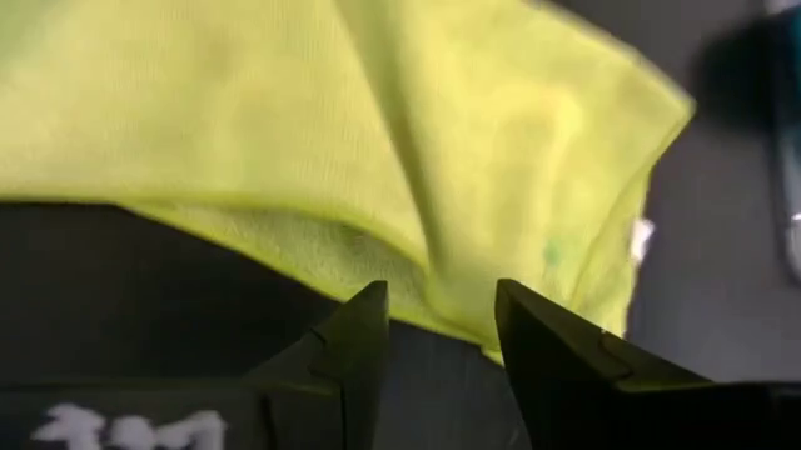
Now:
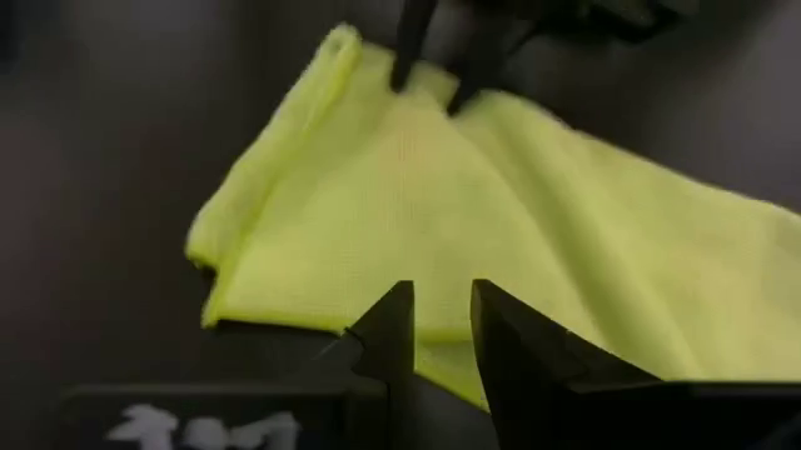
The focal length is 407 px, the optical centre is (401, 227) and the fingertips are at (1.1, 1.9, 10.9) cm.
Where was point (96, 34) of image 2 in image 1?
out of view
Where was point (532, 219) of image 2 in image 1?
[357, 57]
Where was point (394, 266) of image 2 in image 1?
[181, 124]
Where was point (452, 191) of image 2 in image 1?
[265, 15]
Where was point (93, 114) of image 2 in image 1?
out of view
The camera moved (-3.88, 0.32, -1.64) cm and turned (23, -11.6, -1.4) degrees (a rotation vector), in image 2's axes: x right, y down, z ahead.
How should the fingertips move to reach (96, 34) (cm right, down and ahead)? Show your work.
Match in image 1: out of view, so can't triangulate
Estimated depth ≈ 20.8 cm
Right of the camera ≈ -15.8 cm
Down from the camera ≈ -10.0 cm
Offset = (right, down, depth) − fingertips = (-15.8, -10.0, 20.8) − (1.1, 1.9, 10.9) = (-16.9, -11.9, 9.9) cm
Between the fingers? no
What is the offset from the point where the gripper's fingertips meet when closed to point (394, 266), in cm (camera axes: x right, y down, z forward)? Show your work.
Match in image 1: (181, 124)
Lens distortion: small
Corrected for the turn = (181, 124) rotated by (-23, 11.6, 1.4) degrees = (282, 288)
Shift in x = 282 − 394 = -112 px
Pixels from centre = 282 − 401 = -119 px
Depth = (focal length × move right − pixels from centre × move ahead) / shift = (407 × (-3.88) − (-119) × (-1.64)) / (-112) = (-1579.16 − 195.16) / (-112) = -1774.32 / (-112) = 15.8 cm
Right of the camera = (x − centre x) × depth / focal length = (394 − 401) × 15.8 / 407 = -0.3 cm
Down from the camera = (y − centre y) × depth / focal length = (266 − 227) × 15.8 / 407 = 1.5 cm
Offset = (right, down, depth) − fingertips = (-0.3, 1.5, 15.8) − (1.1, 1.9, 10.9) = (-1.4, -0.4, 4.9) cm
Between the fingers? no
